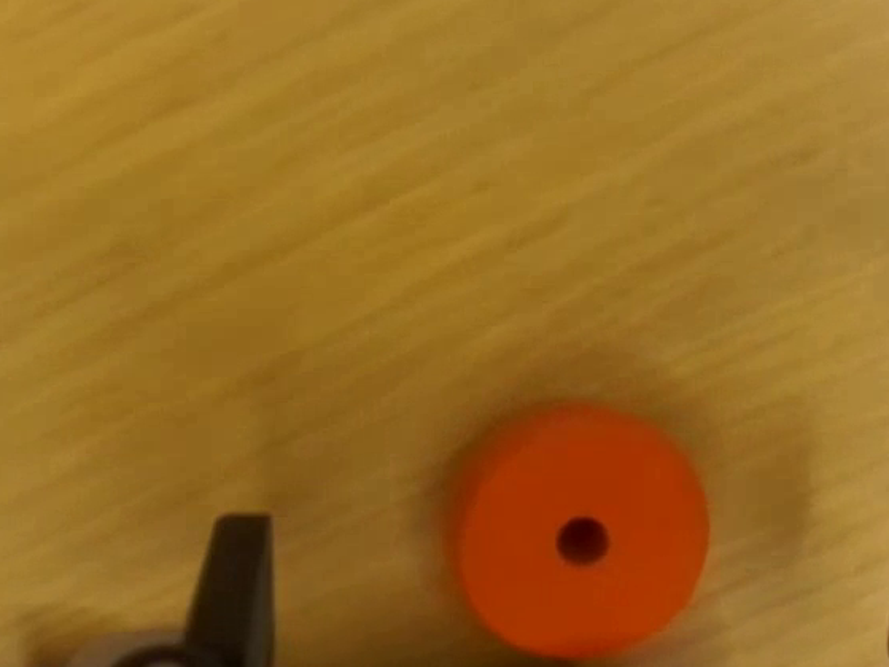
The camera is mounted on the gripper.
Would you mind estimating how wide the single orange disc located at 525,564 is, in metres? -> 0.038 metres.
If I'm looking through this camera, how far away is the single orange disc located at 525,564, in metres? -> 0.165 metres.
